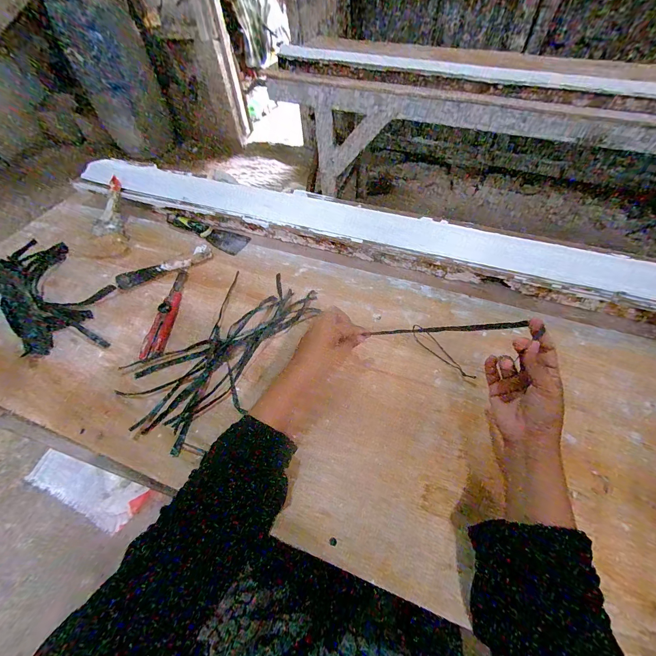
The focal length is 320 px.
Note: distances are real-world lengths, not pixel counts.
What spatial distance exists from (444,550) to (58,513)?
132.3 cm

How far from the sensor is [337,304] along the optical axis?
542 mm

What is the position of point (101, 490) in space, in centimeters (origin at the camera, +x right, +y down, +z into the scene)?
(-76.1, 54.8, 106.7)

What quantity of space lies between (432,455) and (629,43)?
222.4cm

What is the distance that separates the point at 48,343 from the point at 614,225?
8.449 ft

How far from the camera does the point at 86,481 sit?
42.86 inches

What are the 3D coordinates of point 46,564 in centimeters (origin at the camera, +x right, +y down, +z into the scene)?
(-86.6, 73.2, 97.6)

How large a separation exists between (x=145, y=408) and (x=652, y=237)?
98.72 inches

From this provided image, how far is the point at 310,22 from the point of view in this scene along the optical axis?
1774 millimetres

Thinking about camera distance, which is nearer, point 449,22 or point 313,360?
point 313,360

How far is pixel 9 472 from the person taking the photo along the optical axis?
45.44 inches

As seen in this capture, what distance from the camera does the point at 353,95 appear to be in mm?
1190

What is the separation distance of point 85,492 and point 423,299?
1274 millimetres

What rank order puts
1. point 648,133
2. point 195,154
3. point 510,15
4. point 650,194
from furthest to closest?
point 195,154, point 650,194, point 510,15, point 648,133

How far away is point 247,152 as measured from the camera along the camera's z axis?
2.518 meters

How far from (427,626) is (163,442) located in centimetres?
40.9

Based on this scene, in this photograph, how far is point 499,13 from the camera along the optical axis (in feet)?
5.193

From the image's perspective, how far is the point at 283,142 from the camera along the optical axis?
8.320 ft

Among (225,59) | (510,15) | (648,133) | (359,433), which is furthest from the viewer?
(225,59)

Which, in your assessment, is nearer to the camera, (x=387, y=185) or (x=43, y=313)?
(x=43, y=313)

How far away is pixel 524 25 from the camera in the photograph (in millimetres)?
1565

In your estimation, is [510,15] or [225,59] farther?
[225,59]

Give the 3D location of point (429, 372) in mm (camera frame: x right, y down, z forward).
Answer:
(148, 66, 454)
